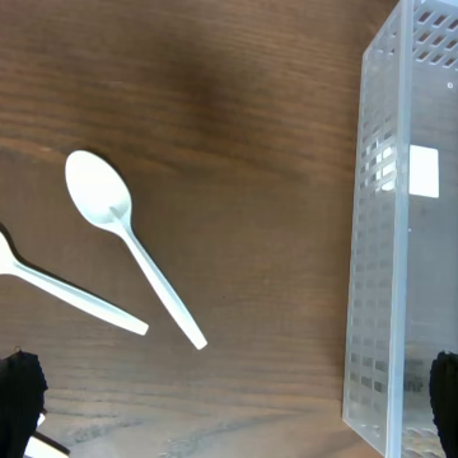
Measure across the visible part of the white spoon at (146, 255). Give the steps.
Physical size ~ 15.2 cm
Edges: (71, 155), (194, 319)
Size in pixels = sqrt((194 - 71)**2 + (319 - 155)**2) = 205 px
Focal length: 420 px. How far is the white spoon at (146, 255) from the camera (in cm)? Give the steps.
Distance = focal length * physical size / size in pixels = 420 * 15.2 / 205 = 31.1 cm
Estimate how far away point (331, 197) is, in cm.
34.7
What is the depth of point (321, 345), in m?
0.324
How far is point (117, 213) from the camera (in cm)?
30.6
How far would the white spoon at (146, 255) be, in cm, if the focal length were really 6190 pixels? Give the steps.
Distance = focal length * physical size / size in pixels = 6190 * 15.2 / 205 = 459.0 cm
